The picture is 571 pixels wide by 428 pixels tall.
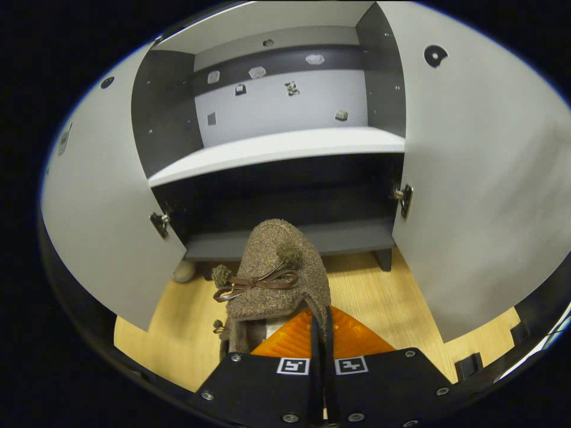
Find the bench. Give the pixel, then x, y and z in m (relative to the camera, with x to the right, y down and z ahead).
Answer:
[389,296], at (0.222, 0.209, 0.332)

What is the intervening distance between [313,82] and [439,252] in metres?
0.558

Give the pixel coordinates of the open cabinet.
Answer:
(302, 189)

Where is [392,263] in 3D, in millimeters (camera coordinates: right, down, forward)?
(272, 145, 416)

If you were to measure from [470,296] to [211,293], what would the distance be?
51.3 cm

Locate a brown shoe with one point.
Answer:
(273, 277)

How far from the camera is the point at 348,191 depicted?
505 mm

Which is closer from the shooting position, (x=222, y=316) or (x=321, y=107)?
(x=222, y=316)

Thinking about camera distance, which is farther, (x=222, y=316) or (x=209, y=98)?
(x=209, y=98)

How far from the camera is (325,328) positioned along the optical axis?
10.0cm

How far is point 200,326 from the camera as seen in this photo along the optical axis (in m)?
0.334

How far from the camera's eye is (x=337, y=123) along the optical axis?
49.0 centimetres

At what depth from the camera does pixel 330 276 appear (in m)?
0.426

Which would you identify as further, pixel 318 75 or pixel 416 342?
pixel 318 75

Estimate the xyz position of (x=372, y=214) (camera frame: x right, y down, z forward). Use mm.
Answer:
(195, 2, 397)

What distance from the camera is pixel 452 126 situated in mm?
118

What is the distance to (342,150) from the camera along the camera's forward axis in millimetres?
246

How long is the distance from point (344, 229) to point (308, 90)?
1.472 ft

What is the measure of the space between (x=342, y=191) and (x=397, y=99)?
32.2cm

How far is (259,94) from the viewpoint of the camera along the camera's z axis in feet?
1.474
